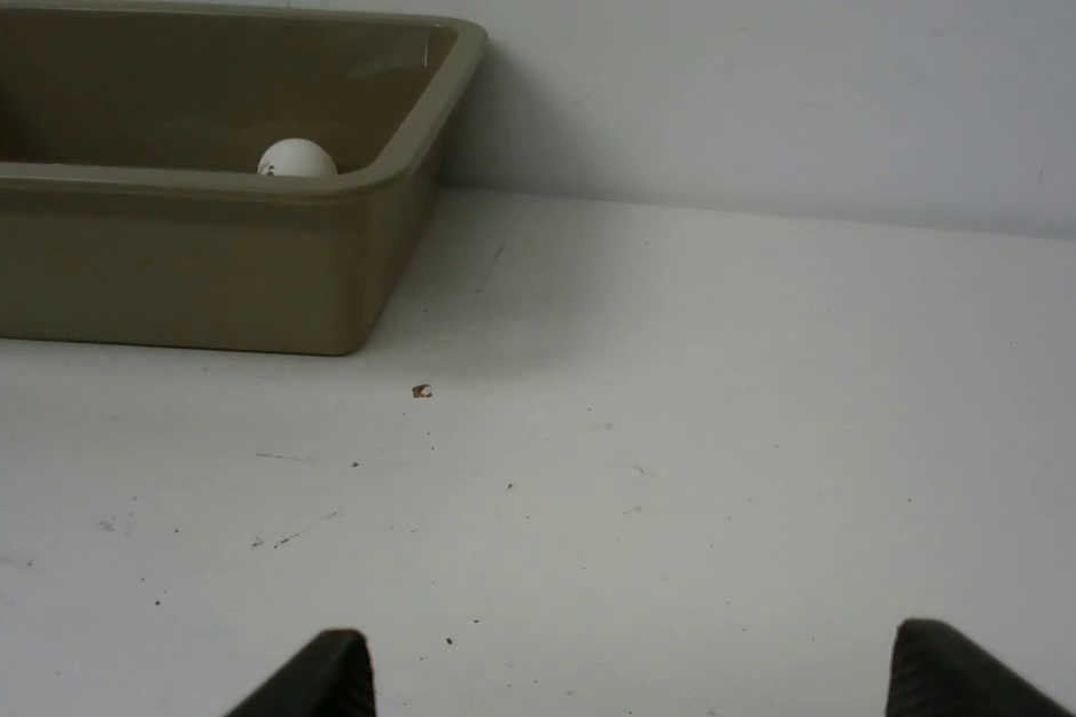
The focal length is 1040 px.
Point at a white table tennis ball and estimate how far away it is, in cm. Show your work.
Position in the image: (298, 158)
Edge pixels: (262, 157), (329, 157)
Apparent span = 329 - 262 = 67 px
Physical span ~ 3.4 cm
Depth = focal length * physical span / apparent span = 1040 * 3.4 / 67 = 52.8 cm
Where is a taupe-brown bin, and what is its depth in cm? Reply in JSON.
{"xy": [64, 213], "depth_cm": 39.5}
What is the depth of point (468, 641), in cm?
31.7
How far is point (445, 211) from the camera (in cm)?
57.4
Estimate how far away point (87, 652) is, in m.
0.313
